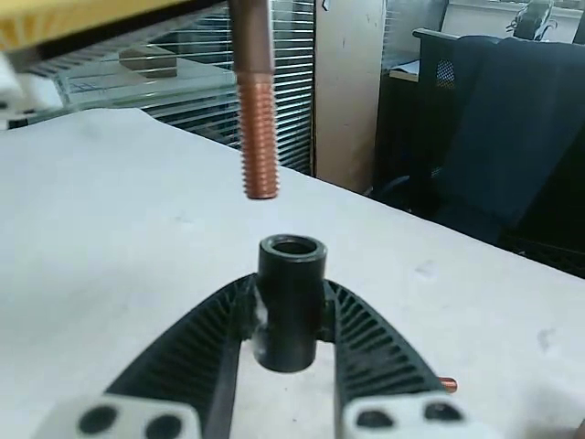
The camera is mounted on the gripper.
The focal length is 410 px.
- Find the true width of the black sleeve at (x=291, y=296).
a: 1.6 inches b: 0.8 inches
- b
- Longest visible extent of the black sleeve at (x=291, y=296)?
a: 0.8 inches b: 3.4 inches c: 7.2 inches d: 1.6 inches
- d
